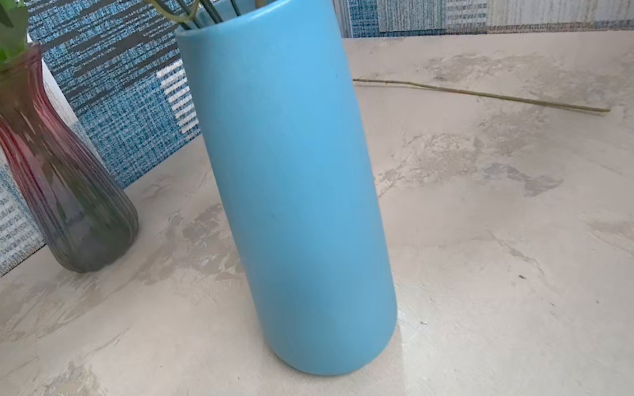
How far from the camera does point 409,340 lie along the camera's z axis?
272mm

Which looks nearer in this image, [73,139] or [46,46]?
[73,139]

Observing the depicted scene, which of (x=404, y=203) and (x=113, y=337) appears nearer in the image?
(x=113, y=337)

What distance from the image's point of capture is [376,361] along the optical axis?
26.4 cm

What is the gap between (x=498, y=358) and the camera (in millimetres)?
256

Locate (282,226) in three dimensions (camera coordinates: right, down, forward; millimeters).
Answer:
(-19, 13, 189)

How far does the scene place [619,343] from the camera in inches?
10.01

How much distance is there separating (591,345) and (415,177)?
0.20 m

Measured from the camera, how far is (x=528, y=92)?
485 millimetres

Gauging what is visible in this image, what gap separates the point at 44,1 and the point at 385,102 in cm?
46.5

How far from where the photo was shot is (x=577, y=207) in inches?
13.38

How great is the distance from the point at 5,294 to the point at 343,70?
46.6 cm

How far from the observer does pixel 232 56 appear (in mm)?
149

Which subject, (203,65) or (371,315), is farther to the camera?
(371,315)

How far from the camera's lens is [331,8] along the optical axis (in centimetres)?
17.0

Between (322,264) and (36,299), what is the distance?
14.46 inches

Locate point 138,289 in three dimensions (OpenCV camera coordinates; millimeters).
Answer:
(-182, 88, 354)

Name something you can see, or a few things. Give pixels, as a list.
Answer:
- red glass vase (51, 179)
